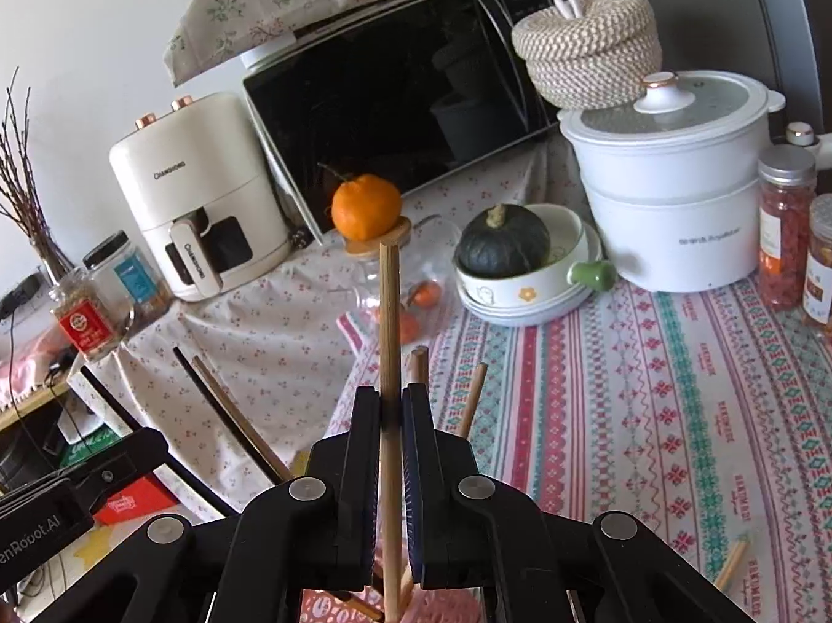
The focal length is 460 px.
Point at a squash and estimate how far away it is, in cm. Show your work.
Position in the image: (506, 242)
Edge pixels: (459, 241), (550, 241)
Size in the image = 550 - 459 = 91 px
Actual size ≈ 9.9 cm
Depth = focal length × actual size / size in the image = 460 × 9.9 / 91 = 50.0 cm
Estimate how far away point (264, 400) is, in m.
0.747
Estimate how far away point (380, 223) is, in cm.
51.0
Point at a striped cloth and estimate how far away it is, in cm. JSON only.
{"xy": [697, 414], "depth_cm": 29.6}
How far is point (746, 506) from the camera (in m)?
0.211
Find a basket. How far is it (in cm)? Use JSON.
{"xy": [588, 51], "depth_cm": 37.2}
